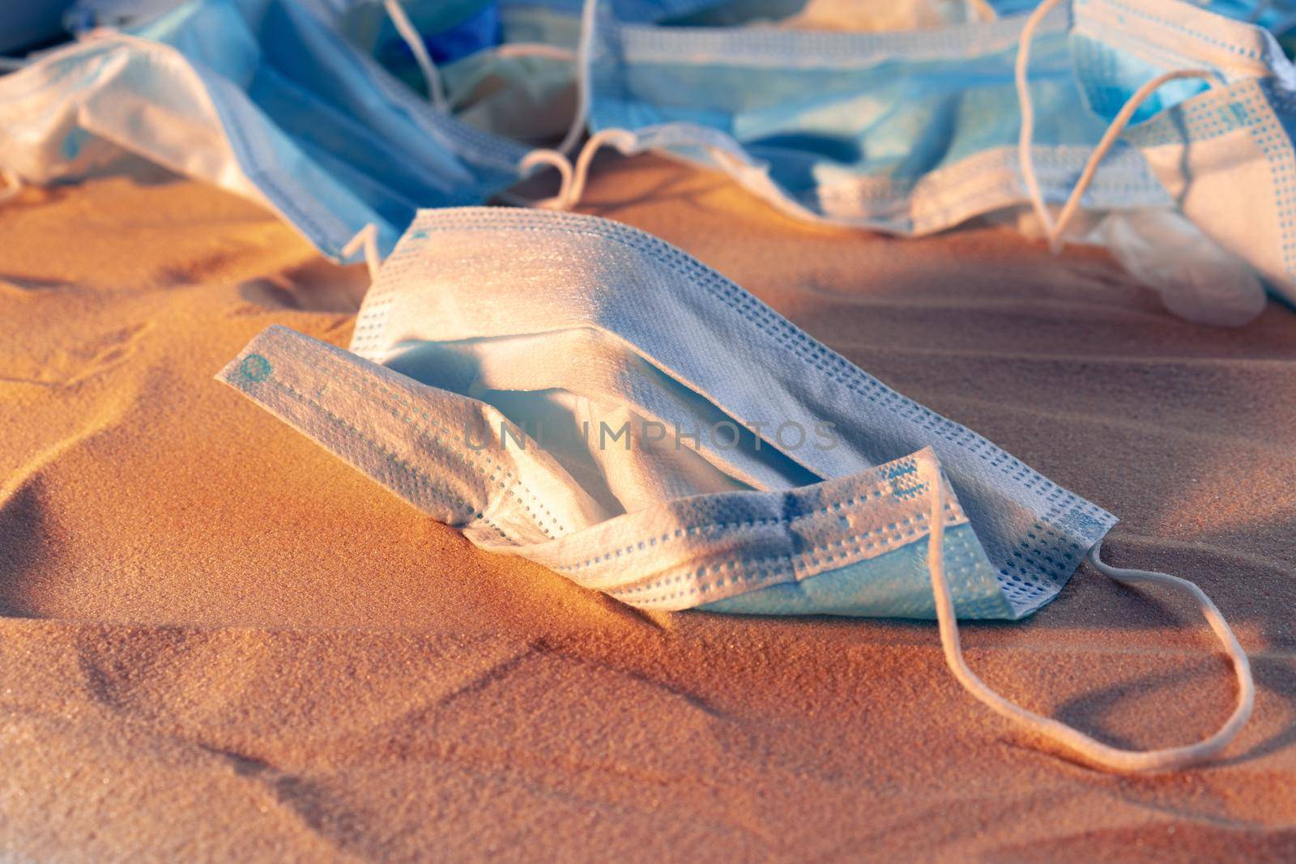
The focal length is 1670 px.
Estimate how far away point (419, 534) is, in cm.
33.1
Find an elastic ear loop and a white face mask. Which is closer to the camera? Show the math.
Elastic ear loop: pixel (1064, 729), depth ~ 27.9 cm
White face mask: pixel (671, 440), depth ~ 31.7 cm
Comparison: 27.9 < 31.7
Closer: elastic ear loop
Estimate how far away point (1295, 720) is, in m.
0.284
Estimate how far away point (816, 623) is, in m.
0.306
